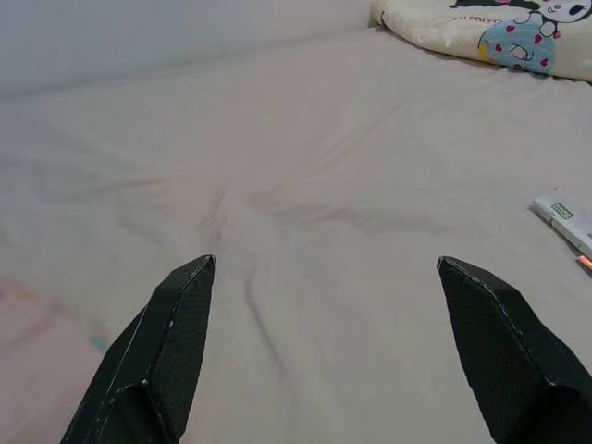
Q: please estimate depth for the spot at 167,45
I need it in centimetres. Answer in JSON.
A: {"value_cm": 85.5}
Q: Check: the spot at 302,53 nearer than 36 cm to camera? Answer in JSON.
A: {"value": false}
Q: Camera-to-spot at 154,410 range (centimetres)? Answer in JSON.
A: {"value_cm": 6.8}
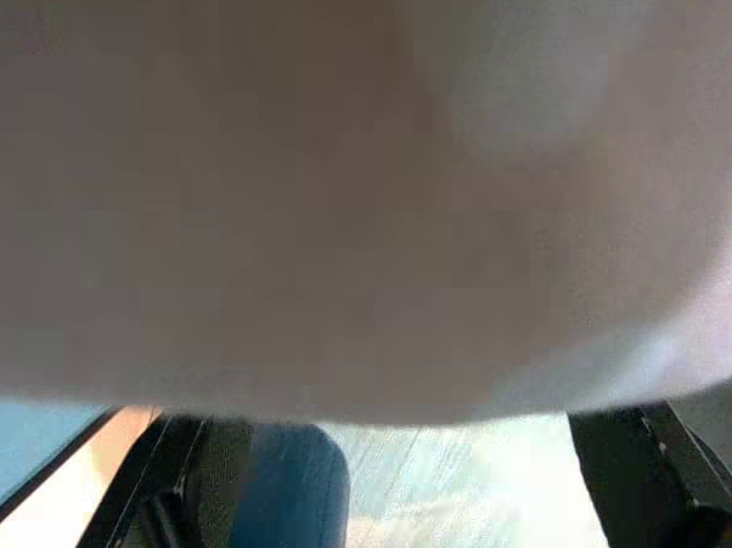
Q: please estimate depth for the spot at 162,436
I need it in centimetres. Answer in JSON.
A: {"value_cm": 6.7}
Q: Check: the spot at 611,463 nearer than 10 cm to camera? Answer in JSON.
A: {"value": true}
Q: Camera-to-spot at 286,167 range (centimetres)? Answer in JSON.
A: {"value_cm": 6.3}
